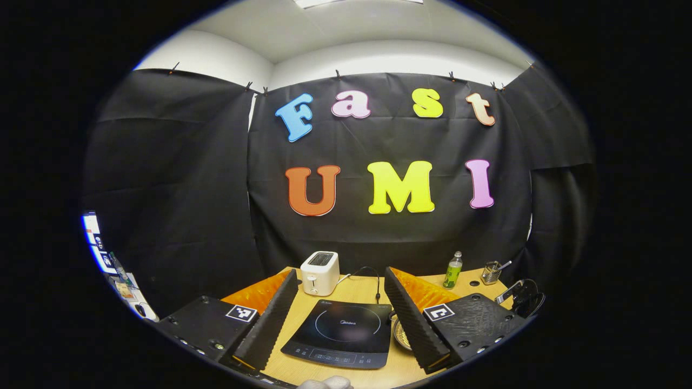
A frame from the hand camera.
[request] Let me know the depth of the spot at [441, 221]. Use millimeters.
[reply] 771
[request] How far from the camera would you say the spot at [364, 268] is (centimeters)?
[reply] 83.9
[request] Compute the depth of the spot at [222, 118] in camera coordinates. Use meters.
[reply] 0.742
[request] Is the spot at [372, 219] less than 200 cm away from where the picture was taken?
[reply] yes
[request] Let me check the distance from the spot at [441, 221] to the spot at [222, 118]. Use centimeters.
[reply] 139.8
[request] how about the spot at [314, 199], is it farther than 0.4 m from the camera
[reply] yes
